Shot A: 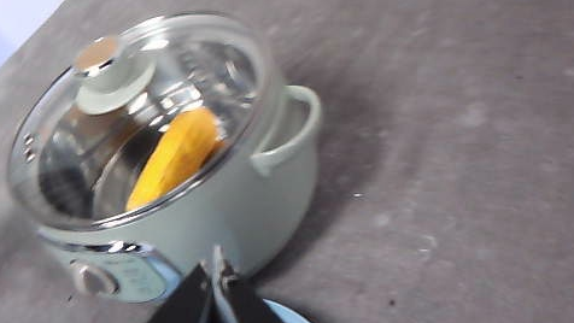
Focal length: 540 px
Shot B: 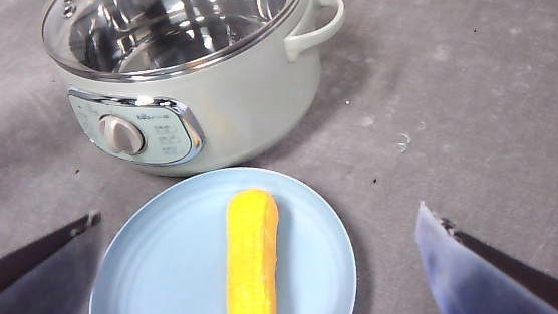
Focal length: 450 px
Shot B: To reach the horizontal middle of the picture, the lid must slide right.
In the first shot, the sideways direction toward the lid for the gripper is left.
